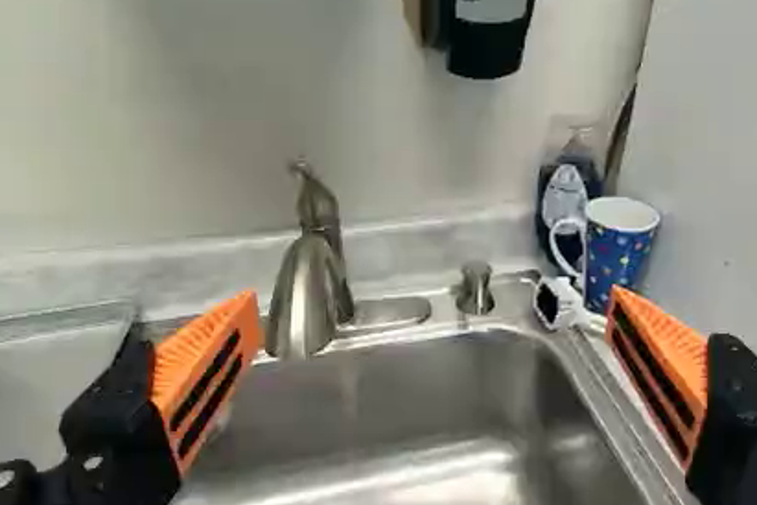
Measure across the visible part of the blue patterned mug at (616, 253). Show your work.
Physical size ~ 11.2 cm
Edge pixels: (583, 209), (637, 280)
Apparent size = sqrt((637 - 583)**2 + (280 - 209)**2) = 89 px
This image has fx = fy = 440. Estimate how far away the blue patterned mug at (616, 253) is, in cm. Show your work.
Distance = focal length * physical size / apparent size = 440 * 11.2 / 89 = 55.4 cm
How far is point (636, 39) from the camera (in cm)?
61.2
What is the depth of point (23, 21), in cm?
46.0
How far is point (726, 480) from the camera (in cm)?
10.9
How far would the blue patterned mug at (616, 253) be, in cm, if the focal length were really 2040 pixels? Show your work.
Distance = focal length * physical size / apparent size = 2040 * 11.2 / 89 = 256.7 cm
